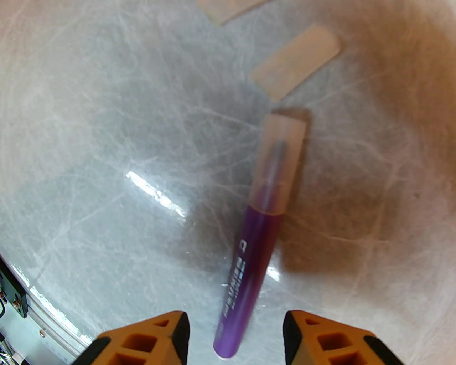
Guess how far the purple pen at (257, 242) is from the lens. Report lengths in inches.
3.7 in
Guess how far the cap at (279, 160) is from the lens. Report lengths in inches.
3.5 in
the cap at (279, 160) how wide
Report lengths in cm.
1.6 cm
